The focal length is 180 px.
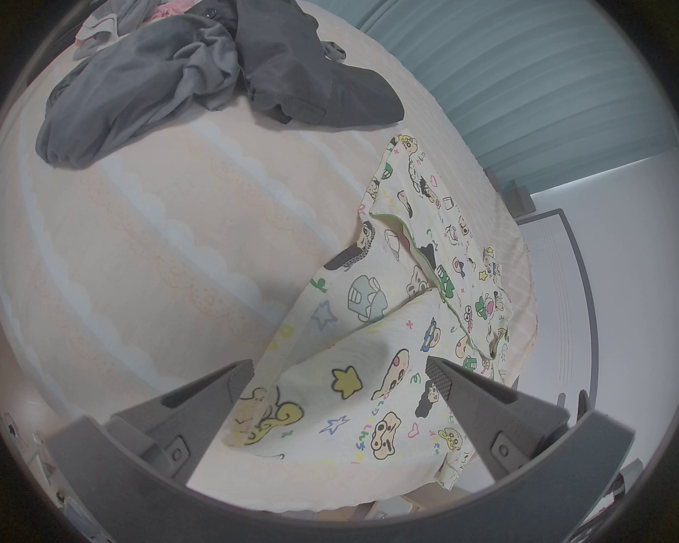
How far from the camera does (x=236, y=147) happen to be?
0.123 metres

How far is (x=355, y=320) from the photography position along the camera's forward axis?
0.156 meters

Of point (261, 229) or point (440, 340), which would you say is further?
point (440, 340)

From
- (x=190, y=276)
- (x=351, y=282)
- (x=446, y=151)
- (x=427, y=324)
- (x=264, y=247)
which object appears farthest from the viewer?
(x=446, y=151)

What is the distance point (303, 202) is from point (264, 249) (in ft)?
0.178

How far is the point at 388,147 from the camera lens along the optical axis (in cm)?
24.1

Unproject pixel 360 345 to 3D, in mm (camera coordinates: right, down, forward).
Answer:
(17, 55, 131)

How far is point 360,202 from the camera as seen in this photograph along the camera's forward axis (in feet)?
0.612

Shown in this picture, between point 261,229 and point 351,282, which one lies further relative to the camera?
point 351,282

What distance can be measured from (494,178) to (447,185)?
1.458m

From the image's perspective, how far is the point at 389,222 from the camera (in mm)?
197

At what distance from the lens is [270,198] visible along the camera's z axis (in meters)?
0.133

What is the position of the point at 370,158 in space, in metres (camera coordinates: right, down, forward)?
(0.042, -0.147, 0.214)

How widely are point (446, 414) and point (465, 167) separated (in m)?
0.778

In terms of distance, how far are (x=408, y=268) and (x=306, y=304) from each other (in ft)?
0.440

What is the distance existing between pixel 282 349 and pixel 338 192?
0.482 ft

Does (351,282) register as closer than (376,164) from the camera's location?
Yes

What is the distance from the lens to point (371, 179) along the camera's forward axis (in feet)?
0.670

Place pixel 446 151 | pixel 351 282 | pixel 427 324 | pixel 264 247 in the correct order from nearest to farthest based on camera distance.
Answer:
pixel 264 247, pixel 351 282, pixel 427 324, pixel 446 151

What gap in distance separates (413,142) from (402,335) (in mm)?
328

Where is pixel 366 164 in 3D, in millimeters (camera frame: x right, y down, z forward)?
(35, -133, 206)

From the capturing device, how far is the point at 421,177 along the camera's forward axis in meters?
0.278

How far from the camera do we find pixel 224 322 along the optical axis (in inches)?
3.97
